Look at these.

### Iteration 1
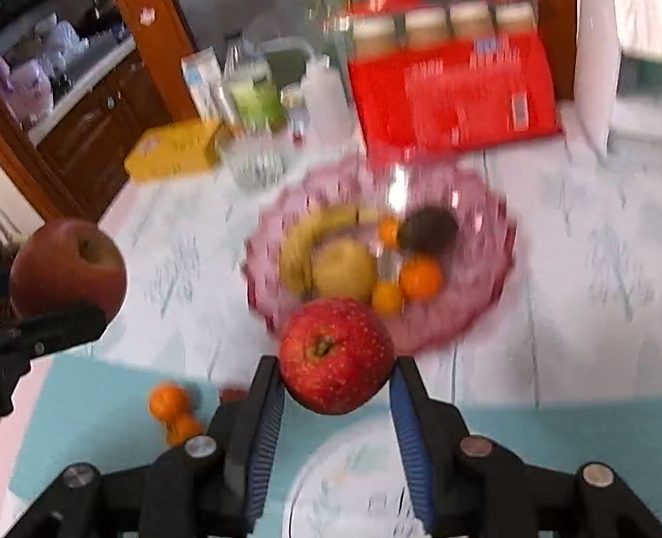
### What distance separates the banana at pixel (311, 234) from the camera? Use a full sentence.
The distance between the lens and the banana at pixel (311, 234) is 44.5 cm.

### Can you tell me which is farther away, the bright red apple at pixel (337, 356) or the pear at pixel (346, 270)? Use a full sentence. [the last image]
Of the two, the bright red apple at pixel (337, 356) and the pear at pixel (346, 270), the farther is the pear.


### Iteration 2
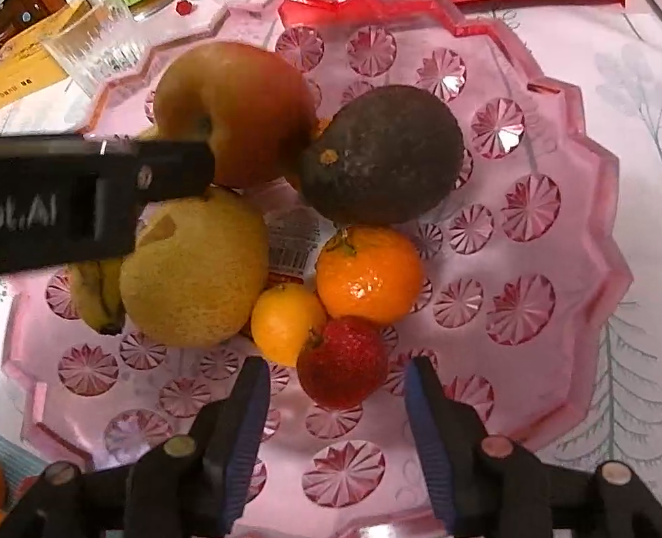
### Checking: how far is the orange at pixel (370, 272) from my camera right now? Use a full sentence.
The estimated depth of the orange at pixel (370, 272) from the camera is 15.8 cm.


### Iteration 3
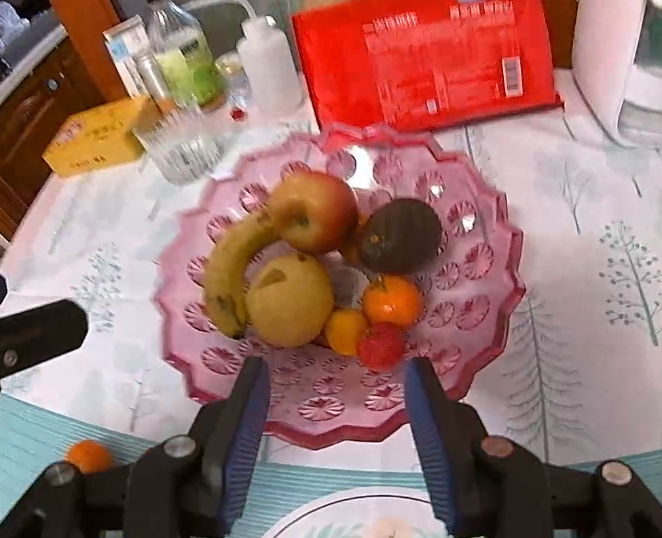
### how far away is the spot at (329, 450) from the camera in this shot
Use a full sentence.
The camera is separated from the spot at (329, 450) by 28.5 cm.

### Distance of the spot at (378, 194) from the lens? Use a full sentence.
The distance between the camera and the spot at (378, 194) comes out to 37.2 cm.

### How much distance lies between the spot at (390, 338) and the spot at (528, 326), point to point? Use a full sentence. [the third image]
The spot at (390, 338) and the spot at (528, 326) are 12.2 cm apart.

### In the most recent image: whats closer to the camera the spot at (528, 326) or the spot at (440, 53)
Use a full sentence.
Weighing the spot at (528, 326) against the spot at (440, 53) for camera distance, the nearer is the spot at (528, 326).

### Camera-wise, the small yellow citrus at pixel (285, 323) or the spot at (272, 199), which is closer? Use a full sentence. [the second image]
Between the small yellow citrus at pixel (285, 323) and the spot at (272, 199), the one closer to the camera is the small yellow citrus at pixel (285, 323).

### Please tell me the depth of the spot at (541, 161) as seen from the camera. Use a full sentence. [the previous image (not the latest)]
From where the picture was taken, the spot at (541, 161) is about 15.0 cm away.

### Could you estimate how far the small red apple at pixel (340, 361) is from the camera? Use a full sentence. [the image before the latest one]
The distance between the lens and the small red apple at pixel (340, 361) is 14.3 cm.

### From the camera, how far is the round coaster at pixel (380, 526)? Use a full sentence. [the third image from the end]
The round coaster at pixel (380, 526) sits 30.1 cm from the camera.

